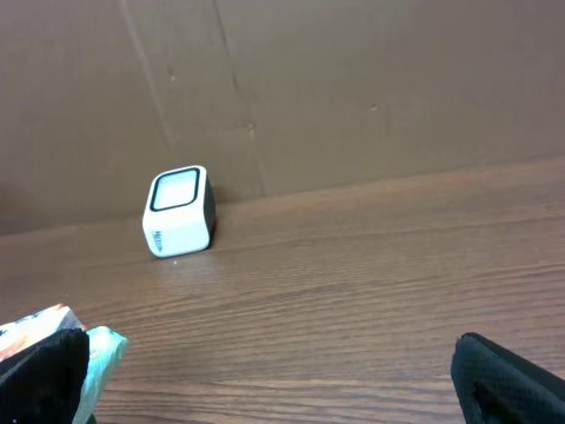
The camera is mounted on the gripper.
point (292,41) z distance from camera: 54 cm.
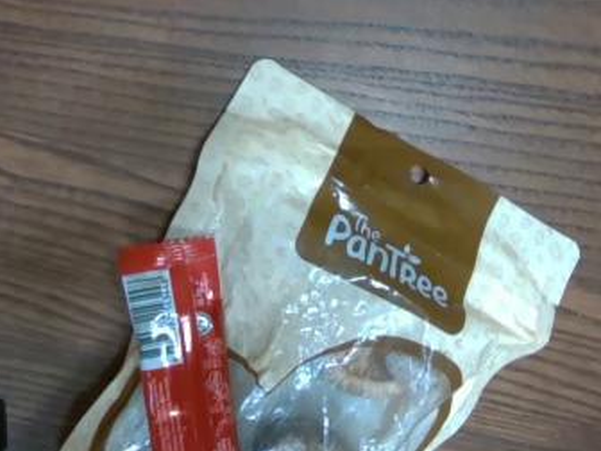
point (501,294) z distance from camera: 23 cm.
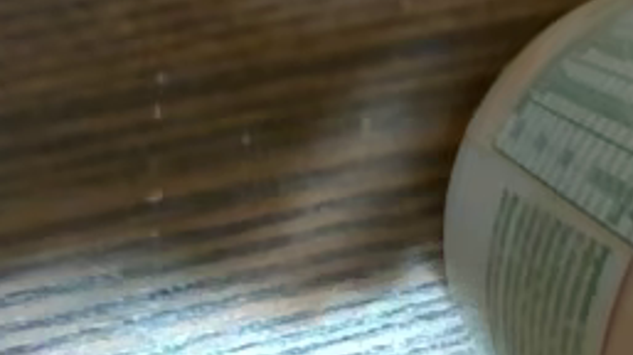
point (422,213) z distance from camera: 11 cm.
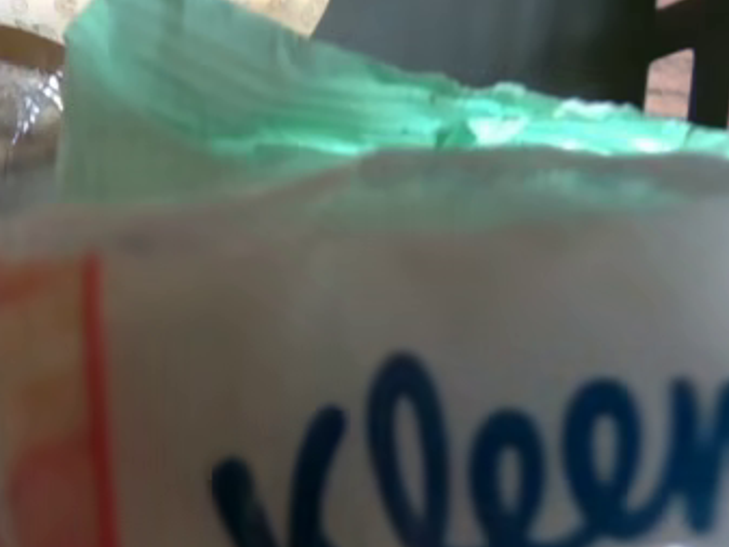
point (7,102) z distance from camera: 12 cm.
